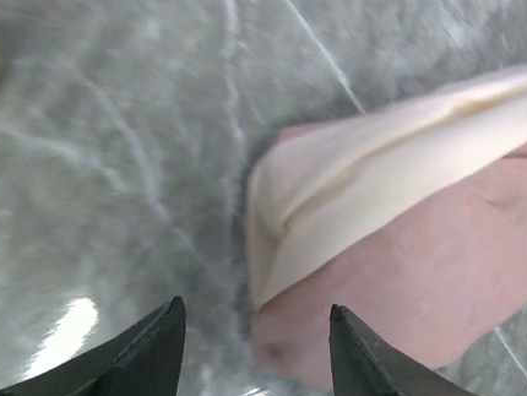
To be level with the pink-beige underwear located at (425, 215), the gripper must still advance 7.8 centimeters.
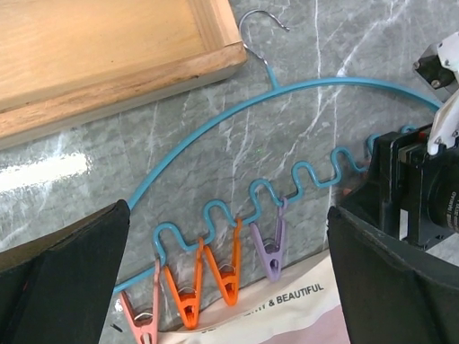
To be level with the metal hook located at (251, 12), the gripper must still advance 25.1 centimeters.
